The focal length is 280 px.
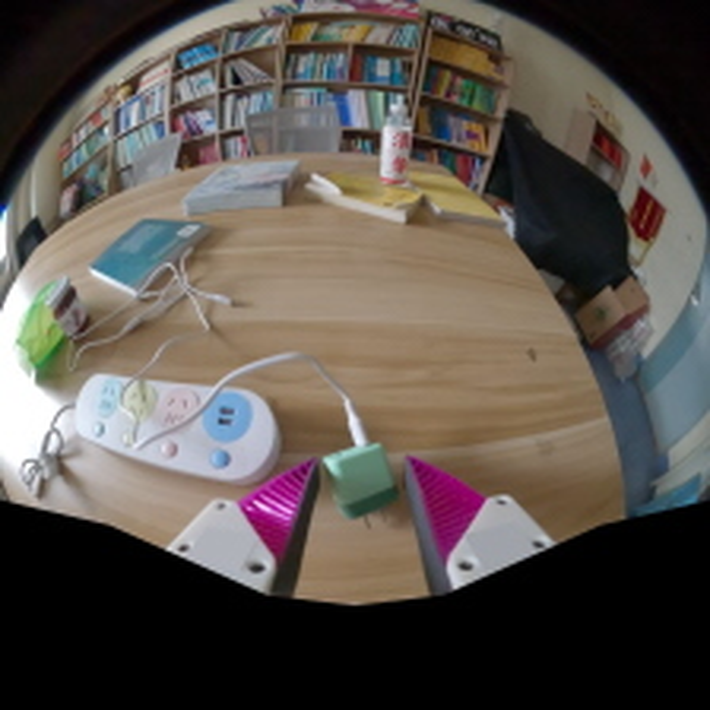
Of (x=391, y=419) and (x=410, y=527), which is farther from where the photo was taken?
(x=391, y=419)

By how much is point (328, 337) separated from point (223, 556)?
0.23m

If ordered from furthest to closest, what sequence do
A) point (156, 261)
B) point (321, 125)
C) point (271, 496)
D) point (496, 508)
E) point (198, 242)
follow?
point (321, 125)
point (198, 242)
point (156, 261)
point (271, 496)
point (496, 508)

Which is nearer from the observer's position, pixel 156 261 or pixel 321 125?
pixel 156 261

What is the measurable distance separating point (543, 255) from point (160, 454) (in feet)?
6.16

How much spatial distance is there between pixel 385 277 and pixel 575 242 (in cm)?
171.9

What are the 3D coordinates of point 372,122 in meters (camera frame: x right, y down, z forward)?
(0.103, -1.426, 1.235)

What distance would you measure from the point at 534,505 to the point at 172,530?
317mm

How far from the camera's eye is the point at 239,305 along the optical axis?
0.971ft

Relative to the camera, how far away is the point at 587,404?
25.5cm

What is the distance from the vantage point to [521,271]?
40.5 cm

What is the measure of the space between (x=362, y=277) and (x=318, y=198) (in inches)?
10.36

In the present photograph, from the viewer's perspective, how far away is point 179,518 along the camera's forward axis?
0.16m

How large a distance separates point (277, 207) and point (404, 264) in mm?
269

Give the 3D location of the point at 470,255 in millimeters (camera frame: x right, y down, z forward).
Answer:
(189, -164, 407)

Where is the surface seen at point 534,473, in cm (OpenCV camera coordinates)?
(17.1, 11.4, 20.5)

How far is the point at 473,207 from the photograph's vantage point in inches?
19.98

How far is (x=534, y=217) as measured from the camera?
1239 mm

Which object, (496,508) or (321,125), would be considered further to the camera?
(321,125)

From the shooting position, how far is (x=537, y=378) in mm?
271

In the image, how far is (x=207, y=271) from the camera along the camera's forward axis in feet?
1.08

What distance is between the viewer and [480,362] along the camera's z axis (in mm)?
277

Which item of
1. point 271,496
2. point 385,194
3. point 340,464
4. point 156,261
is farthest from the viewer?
point 385,194
